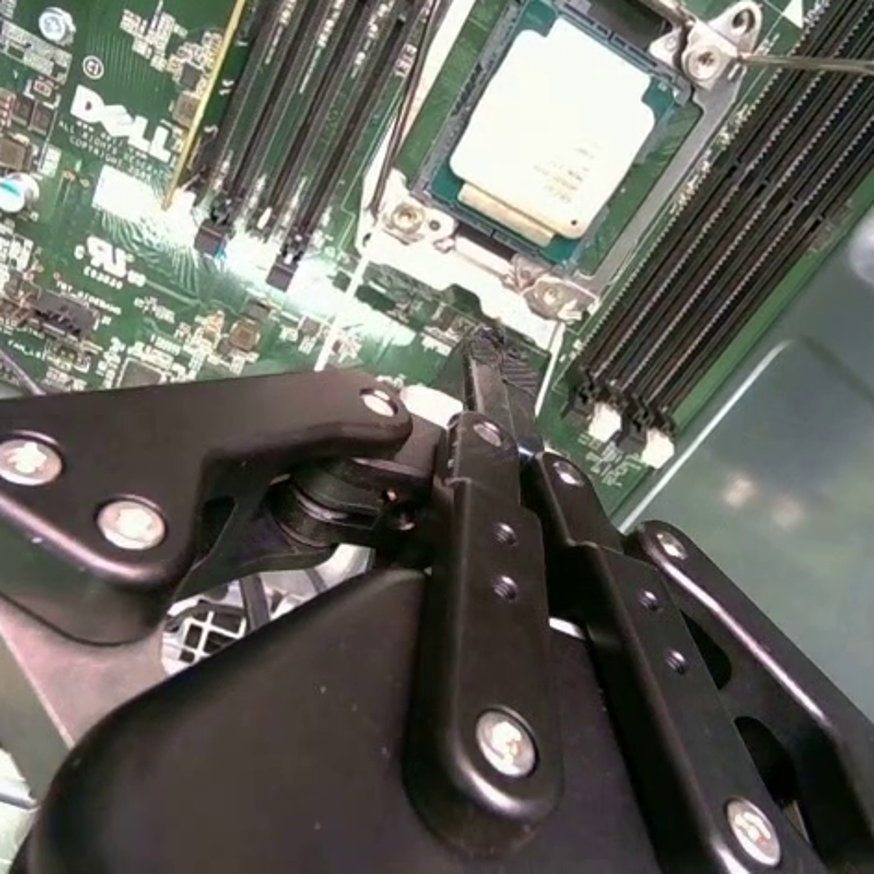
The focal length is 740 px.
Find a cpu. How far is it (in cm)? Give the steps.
Position in the image: (547, 147)
Edges: (487, 85), (625, 175)
Span in pixels = sqrt((625 - 487)**2 + (175 - 85)**2) = 165 px
Actual span ~ 4.3 cm
Depth = focal length * actual span / span in pixels = 740 * 4.3 / 165 = 19.3 cm
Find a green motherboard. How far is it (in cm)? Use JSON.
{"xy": [119, 208], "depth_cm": 20.2}
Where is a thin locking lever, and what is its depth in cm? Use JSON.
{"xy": [858, 69], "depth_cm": 14.2}
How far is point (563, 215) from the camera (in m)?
0.20
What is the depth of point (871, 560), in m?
0.16
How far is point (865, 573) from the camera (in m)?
0.16
